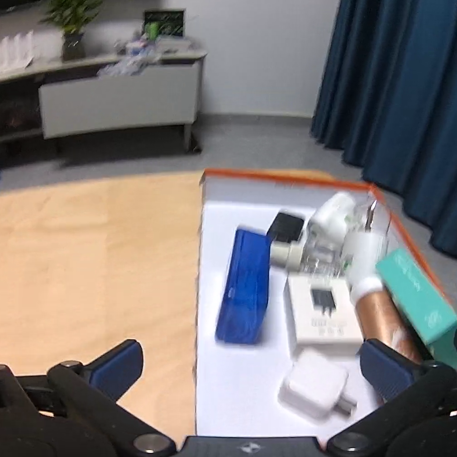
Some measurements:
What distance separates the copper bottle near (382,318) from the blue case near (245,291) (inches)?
4.6 inches
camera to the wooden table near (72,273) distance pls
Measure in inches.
11.8 inches
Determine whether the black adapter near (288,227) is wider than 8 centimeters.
no
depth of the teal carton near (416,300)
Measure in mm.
242 millimeters
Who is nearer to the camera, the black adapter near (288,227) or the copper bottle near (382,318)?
the copper bottle
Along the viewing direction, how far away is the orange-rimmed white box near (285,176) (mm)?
391 millimeters
